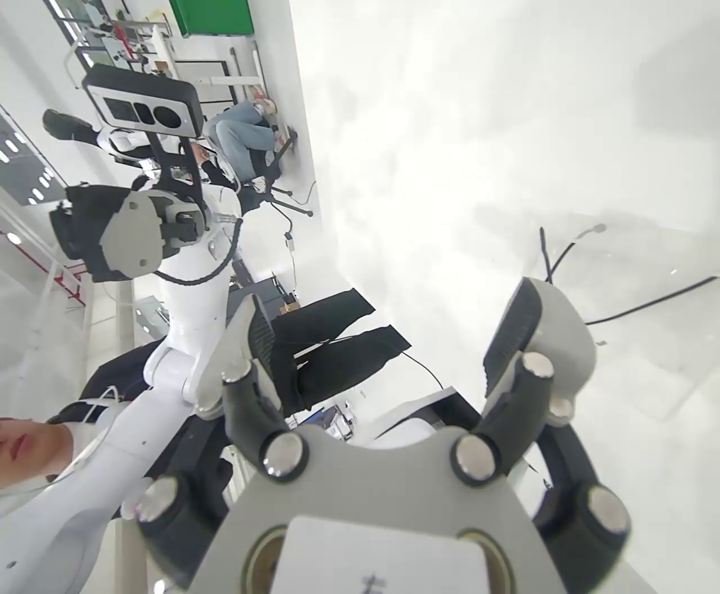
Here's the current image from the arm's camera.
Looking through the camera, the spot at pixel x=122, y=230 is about 167 millimetres away.
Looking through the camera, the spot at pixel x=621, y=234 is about 150 millimetres away.
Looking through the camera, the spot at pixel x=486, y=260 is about 234 millimetres away.
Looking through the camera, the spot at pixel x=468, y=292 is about 268 millimetres away.
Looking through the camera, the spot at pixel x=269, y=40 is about 1744 millimetres away.
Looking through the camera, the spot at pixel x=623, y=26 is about 121 millimetres away.
